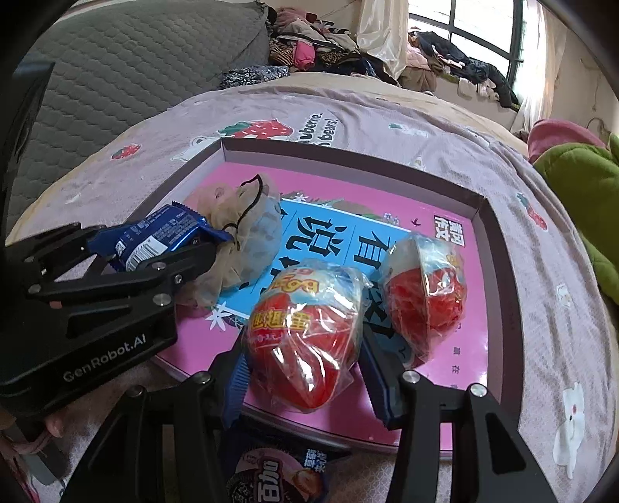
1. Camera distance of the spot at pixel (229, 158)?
about 24.5 cm
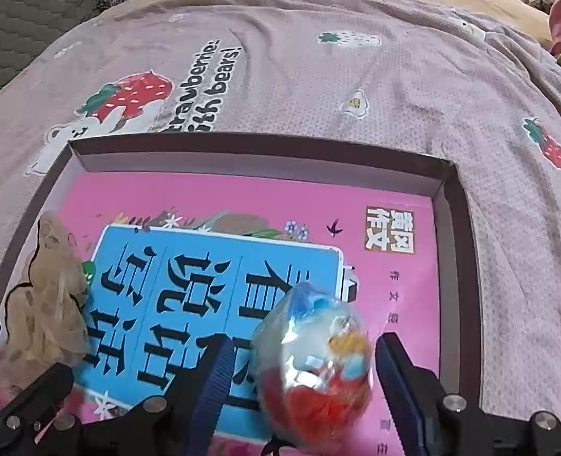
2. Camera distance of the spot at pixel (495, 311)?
about 16.1 cm
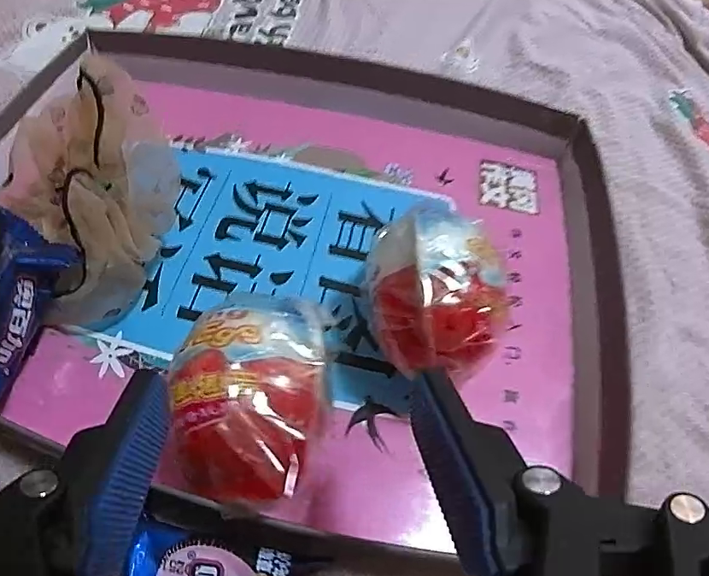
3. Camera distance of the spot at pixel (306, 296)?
about 20.9 cm
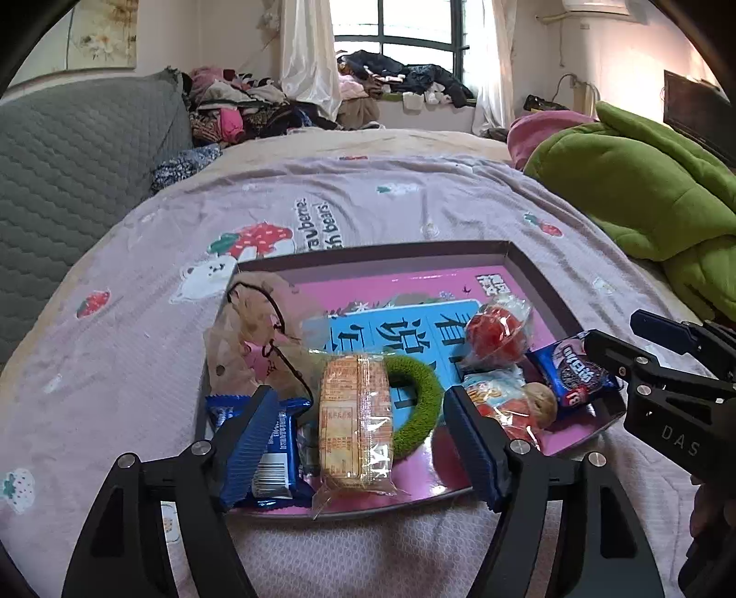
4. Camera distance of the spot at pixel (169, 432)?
about 16.6 cm
